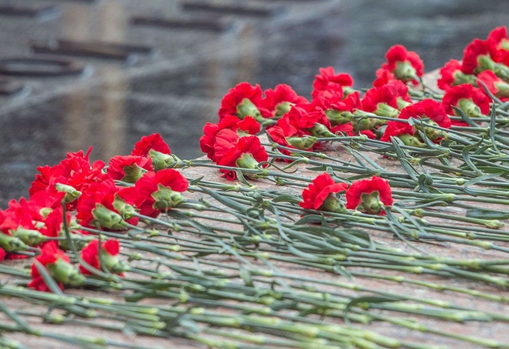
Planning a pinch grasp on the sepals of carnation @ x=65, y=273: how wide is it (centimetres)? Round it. 2 centimetres
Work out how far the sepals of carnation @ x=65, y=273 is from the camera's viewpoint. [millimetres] 1203 millimetres
